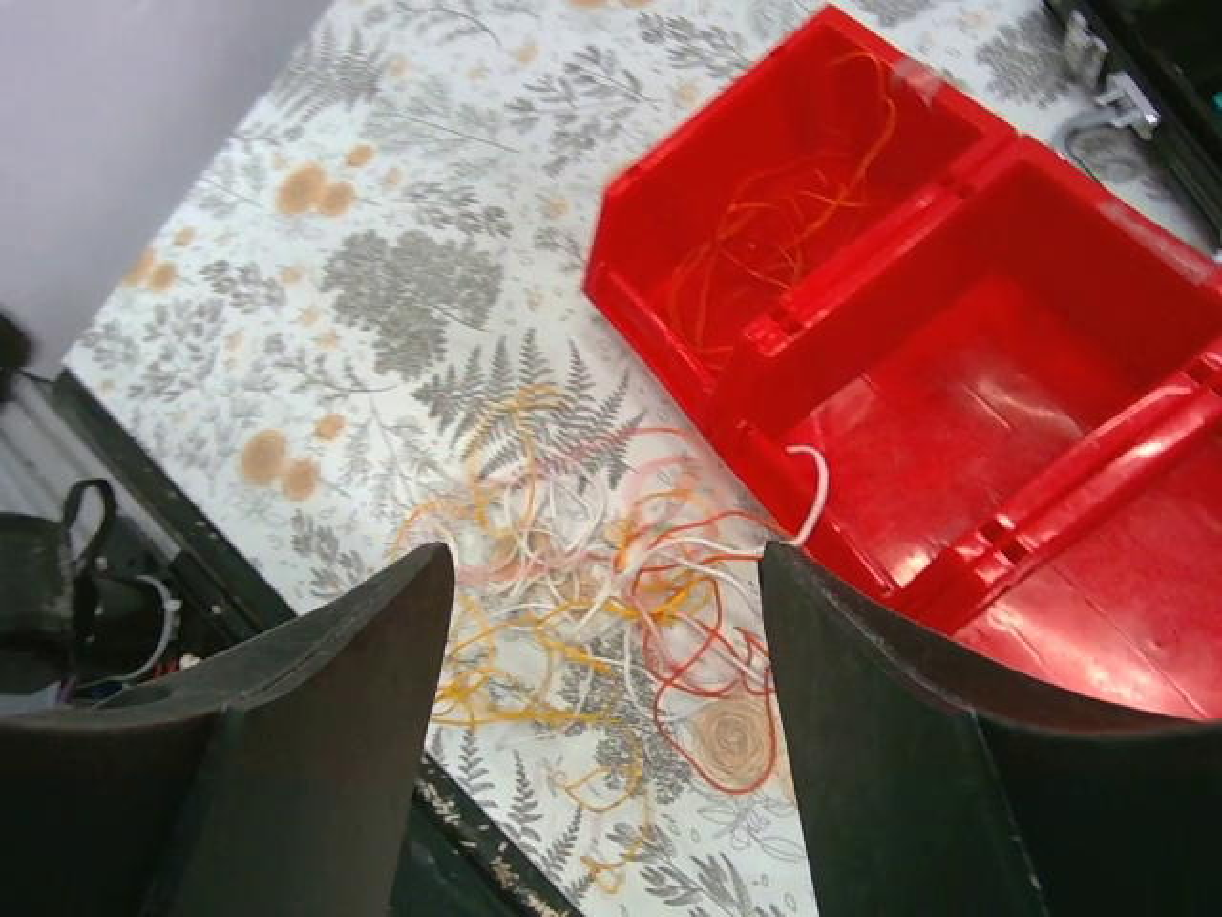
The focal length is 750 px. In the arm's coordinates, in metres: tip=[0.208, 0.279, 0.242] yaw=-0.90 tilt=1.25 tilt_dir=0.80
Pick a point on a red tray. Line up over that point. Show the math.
Red tray: at (990, 344)
Spot straight below the gripper: (781, 668)
Offset right in the image ~ 0.110 m
Offset up in the image ~ 0.147 m
Image right, in the arm's axes = (cos(yaw), sin(yaw)) = (cos(-0.90), sin(-0.90)) = (0.622, -0.783)
Image up, in the arm's axes = (-sin(yaw), cos(yaw)) = (0.783, 0.622)
Move = offset right * image right + offset up * image up = 0.110 * (0.622, -0.783) + 0.147 * (0.783, 0.622) = (0.184, 0.005) m
Target = tip + move = (0.208, 0.279) + (0.184, 0.005) = (0.392, 0.284) m
Length of the move = sqrt(0.184**2 + 0.005**2) = 0.184 m
Lined up before moving (within 0.02 m)? 0.184 >= 0.02, so no
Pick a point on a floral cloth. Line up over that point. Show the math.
Floral cloth: at (367, 272)
Spot straight below the gripper: (781, 668)
Offset right in the image ~ -0.265 m
Offset up in the image ~ 0.274 m
Image right, in the arm's axes = (cos(yaw), sin(yaw)) = (cos(-0.90), sin(-0.90)) = (0.622, -0.783)
Image up, in the arm's axes = (-sin(yaw), cos(yaw)) = (0.783, 0.622)
Move = offset right * image right + offset up * image up = -0.265 * (0.622, -0.783) + 0.274 * (0.783, 0.622) = (0.050, 0.378) m
Target = tip + move = (0.208, 0.279) + (0.050, 0.378) = (0.258, 0.657) m
Length of the move = sqrt(0.050**2 + 0.378**2) = 0.381 m
Lined up before moving (within 0.02 m)? 0.381 >= 0.02, so no
